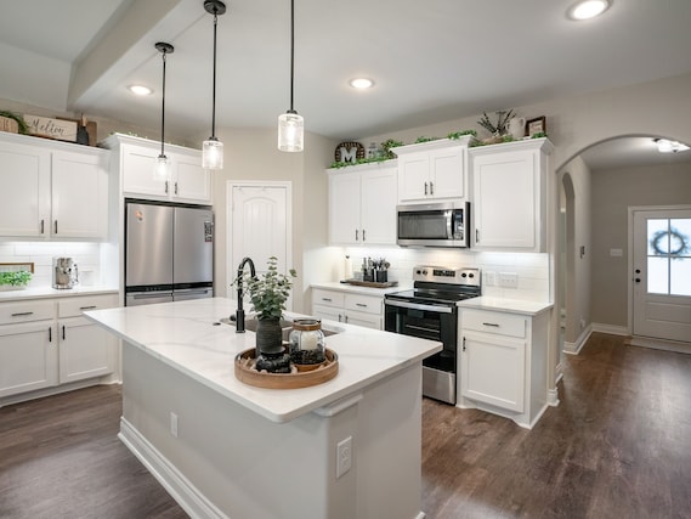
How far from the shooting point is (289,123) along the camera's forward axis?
1.78 meters

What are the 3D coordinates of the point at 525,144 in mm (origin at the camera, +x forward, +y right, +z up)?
(3234, 1468, 943)

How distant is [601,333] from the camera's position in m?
6.12

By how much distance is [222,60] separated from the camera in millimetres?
2721

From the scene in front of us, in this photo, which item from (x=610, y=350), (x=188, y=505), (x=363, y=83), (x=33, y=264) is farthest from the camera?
(x=610, y=350)

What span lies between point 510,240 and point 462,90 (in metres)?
1.30

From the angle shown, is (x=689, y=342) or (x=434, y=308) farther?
(x=689, y=342)

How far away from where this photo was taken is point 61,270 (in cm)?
366

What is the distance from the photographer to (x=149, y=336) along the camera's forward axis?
1.98 meters

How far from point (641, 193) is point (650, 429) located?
4.12 meters

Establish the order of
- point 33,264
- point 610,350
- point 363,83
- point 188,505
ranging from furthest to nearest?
point 610,350
point 33,264
point 363,83
point 188,505

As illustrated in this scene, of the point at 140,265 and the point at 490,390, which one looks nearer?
the point at 490,390

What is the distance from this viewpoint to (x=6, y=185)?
327 cm

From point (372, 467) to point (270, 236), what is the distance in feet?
10.3

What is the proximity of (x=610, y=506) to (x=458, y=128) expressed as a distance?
3202 mm

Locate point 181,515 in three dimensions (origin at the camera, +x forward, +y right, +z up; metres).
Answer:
(2.00, -0.84, -1.31)

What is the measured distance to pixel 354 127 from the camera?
4.28 m

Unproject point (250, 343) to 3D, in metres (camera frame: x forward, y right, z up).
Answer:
(1.93, -0.47, -0.41)

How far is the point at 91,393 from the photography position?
355 centimetres

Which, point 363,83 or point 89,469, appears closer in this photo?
point 89,469

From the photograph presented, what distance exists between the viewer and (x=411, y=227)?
390 centimetres

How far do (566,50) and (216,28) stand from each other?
2195 mm

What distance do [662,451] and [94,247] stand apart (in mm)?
5123
